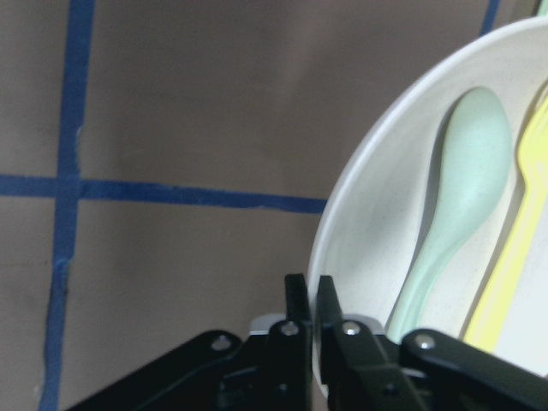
Guess how far the spot at pixel <13, 266> is from the lens.
1: 19.3cm 2: 13.5cm

1

What's the depth of the spot at pixel <248, 279> in this frame?
1: 25.1cm 2: 42.2cm

1

From this vantage point, how far off is the spot at pixel <92, 330>?
1: 21.9cm 2: 10.9cm

1

How far apart are the spot at pixel <6, 143> and the spot at pixel <71, 210> in real space, point to point?
1: 9.8cm 2: 4.0cm 3: 6.3cm

2

Give me the depth of the spot at pixel <6, 143>.
1: 10.7cm 2: 17.7cm

2

Find the depth of the spot at pixel <71, 210>.
1: 4.9cm 2: 9.8cm 3: 19.6cm

3

the spot at pixel <488, 66> vs the spot at pixel <100, 361>, which is further away
1: the spot at pixel <100, 361> 2: the spot at pixel <488, 66>

1

